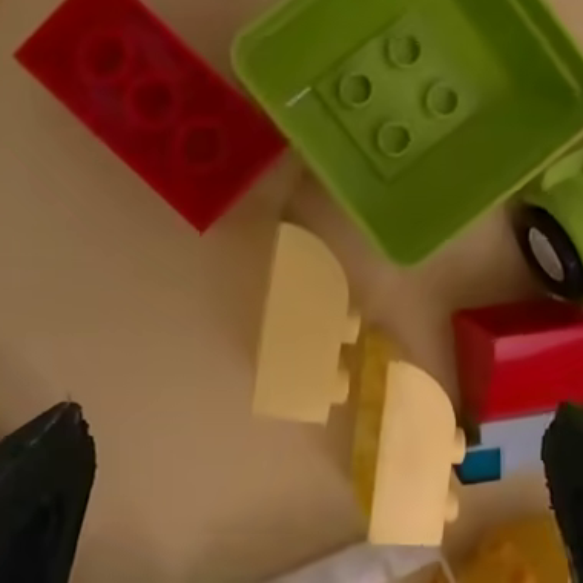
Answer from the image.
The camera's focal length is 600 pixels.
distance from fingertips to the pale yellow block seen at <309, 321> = 2.2 inches.
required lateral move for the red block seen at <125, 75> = Left.
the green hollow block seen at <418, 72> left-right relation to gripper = Right.
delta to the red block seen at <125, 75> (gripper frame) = Left by 1.9 inches, up by 1.5 inches and forward by 3.4 inches.
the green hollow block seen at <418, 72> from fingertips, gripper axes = Right by 1.1 inches, up by 1.5 inches and forward by 3.6 inches.
